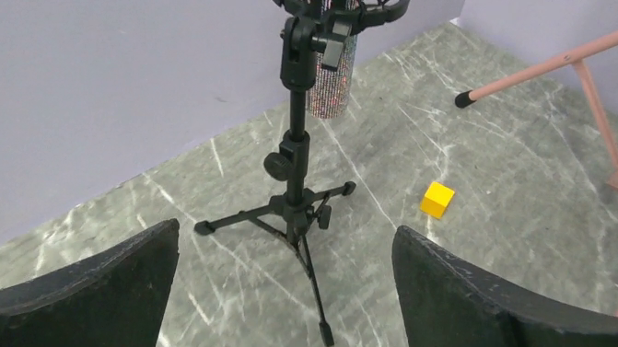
How distant is the stand located at (297, 168) from the gripper fingertips? Give it in m. Leave out the unit. -> 0.146
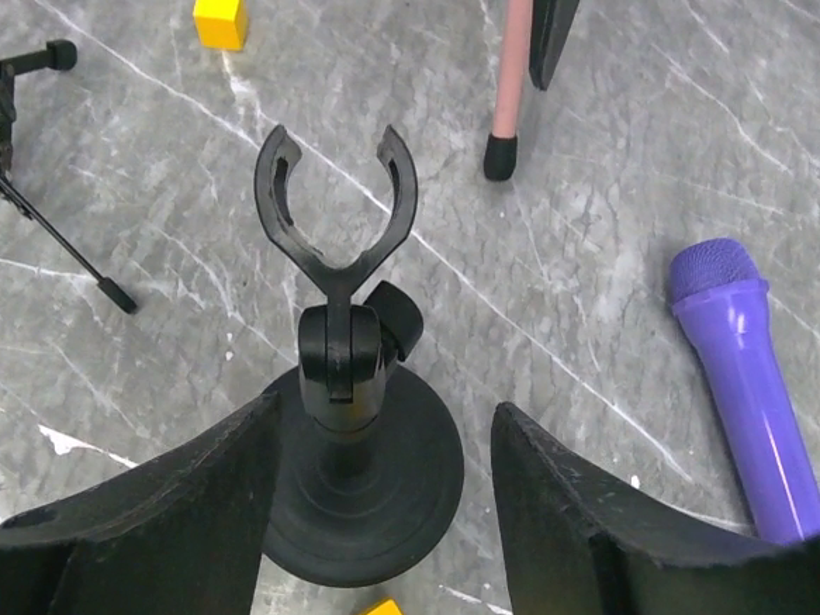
How distant is the round stand located at (364, 480) from the gripper fingertips? Give it in m. Leave out the unit. -> 0.156
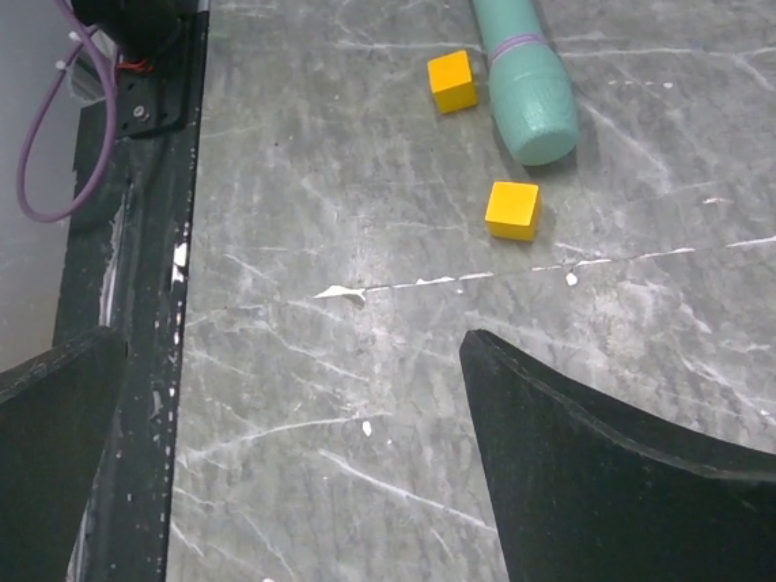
How distant is the yellow cubes located at (451, 79) from the gripper fingertips? Give it in m. Leave out the unit. -> 0.274
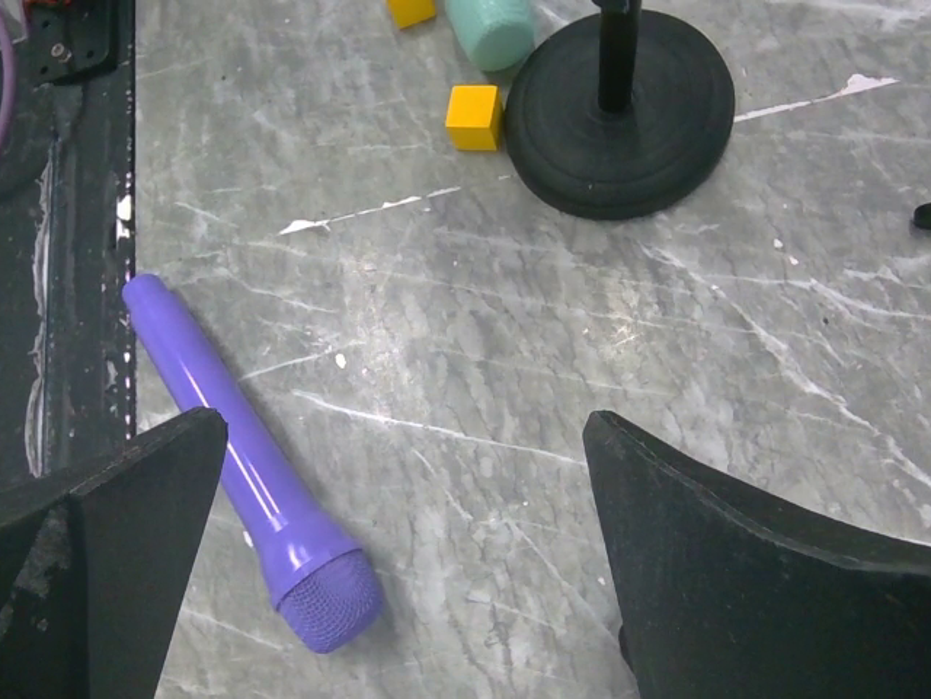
How distant is the black rail located at (64, 291) from the gripper fingertips? Give it in m. Leave out the unit. -> 0.349
